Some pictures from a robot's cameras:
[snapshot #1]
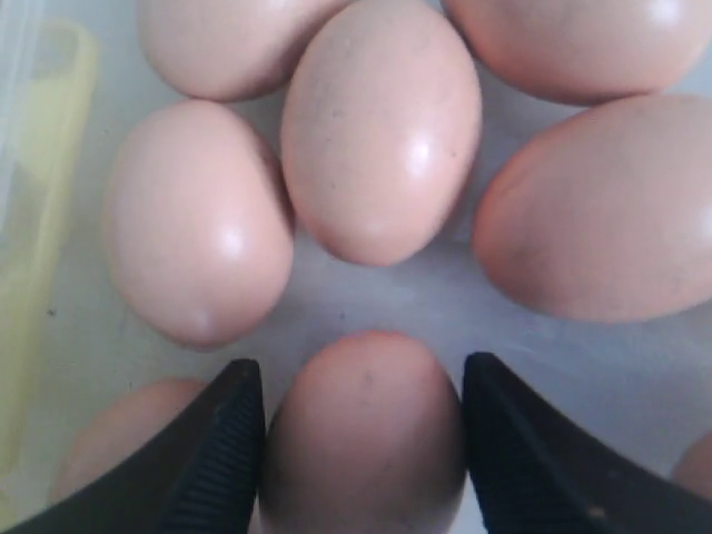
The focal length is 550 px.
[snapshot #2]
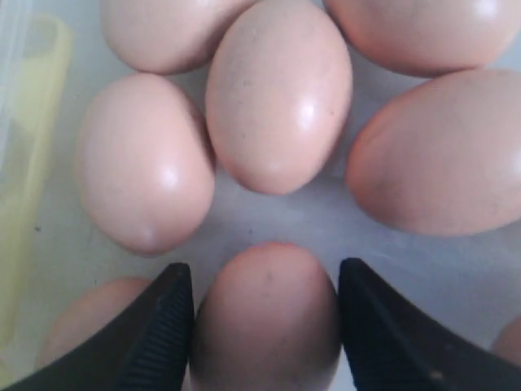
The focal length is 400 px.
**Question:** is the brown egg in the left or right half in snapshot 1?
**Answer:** left

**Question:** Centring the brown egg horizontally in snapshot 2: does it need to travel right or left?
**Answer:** right

